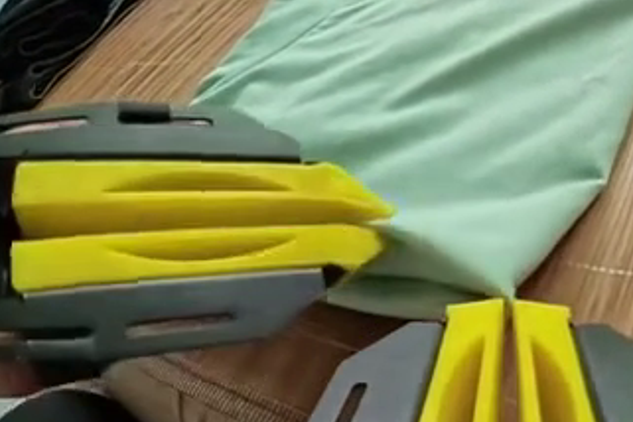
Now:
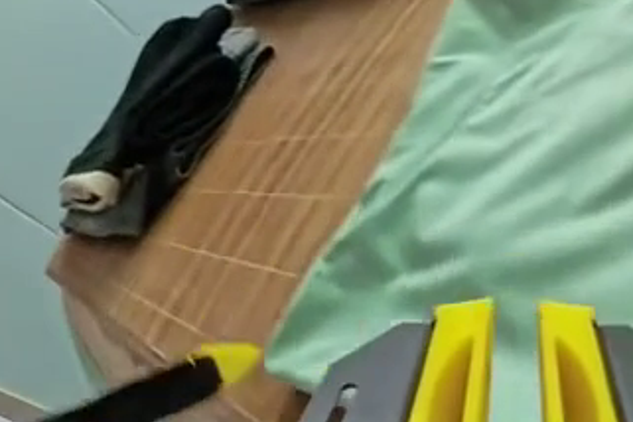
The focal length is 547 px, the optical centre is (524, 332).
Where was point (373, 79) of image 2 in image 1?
[231, 16]
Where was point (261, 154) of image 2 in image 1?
[115, 76]
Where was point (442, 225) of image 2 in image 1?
[260, 113]
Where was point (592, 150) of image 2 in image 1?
[403, 64]
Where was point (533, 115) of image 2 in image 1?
[360, 38]
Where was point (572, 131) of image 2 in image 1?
[390, 49]
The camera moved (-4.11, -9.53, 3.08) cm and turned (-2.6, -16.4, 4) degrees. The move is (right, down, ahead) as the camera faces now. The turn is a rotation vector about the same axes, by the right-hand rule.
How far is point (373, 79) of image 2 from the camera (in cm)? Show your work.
Match in image 1: (231, 16)
Lens distortion: too large to triangulate
Depth by eye ~ 55.4 cm
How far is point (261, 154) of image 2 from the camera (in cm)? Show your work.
Match in image 1: (115, 76)
Lens distortion: too large to triangulate
Depth by eye ~ 59.2 cm
